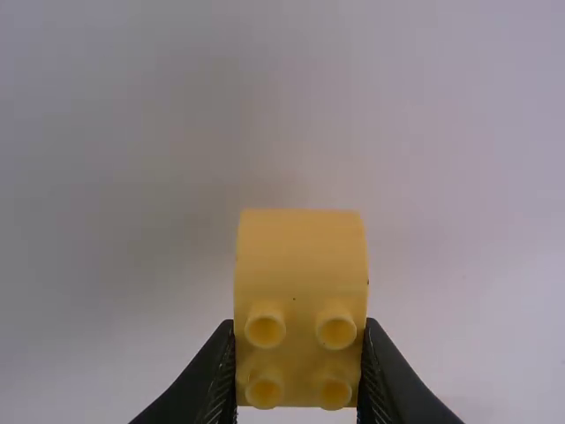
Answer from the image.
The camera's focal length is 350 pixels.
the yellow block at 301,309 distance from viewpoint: 3 in
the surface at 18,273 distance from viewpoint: 5 in
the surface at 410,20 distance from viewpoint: 5 in
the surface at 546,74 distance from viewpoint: 5 in
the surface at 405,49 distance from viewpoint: 5 in
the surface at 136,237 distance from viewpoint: 5 in
